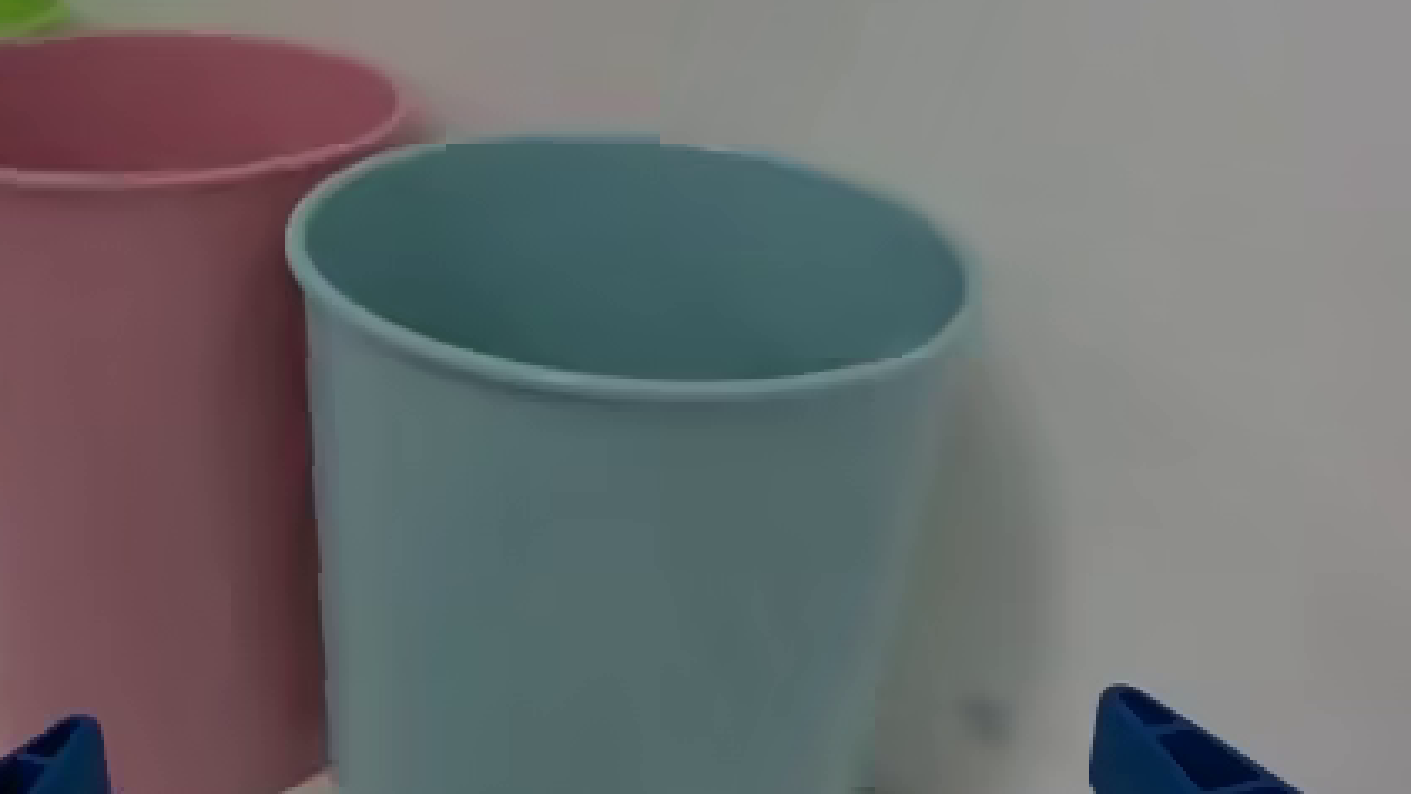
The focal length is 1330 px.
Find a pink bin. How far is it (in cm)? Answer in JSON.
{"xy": [102, 346], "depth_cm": 34.1}
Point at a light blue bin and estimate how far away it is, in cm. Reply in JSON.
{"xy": [615, 534], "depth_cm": 26.0}
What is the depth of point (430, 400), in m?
0.26
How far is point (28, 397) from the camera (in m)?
0.35
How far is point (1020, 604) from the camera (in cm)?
39.7
